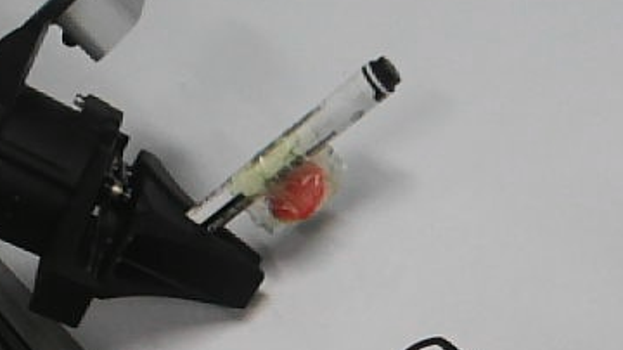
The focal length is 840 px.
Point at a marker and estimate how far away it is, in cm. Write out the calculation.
Location: (345, 104)
Endpoints: (199, 222), (394, 66)
Size in pixels = √((394 − 199)² + (222 − 66)²) = 250 px
Physical size ≈ 10.4 cm
Distance from the camera = focal length × physical size / size in pixels = 840 × 10.4 / 250 = 34.9 cm
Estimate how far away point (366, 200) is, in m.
0.387
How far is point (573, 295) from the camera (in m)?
0.329
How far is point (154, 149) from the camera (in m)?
0.461
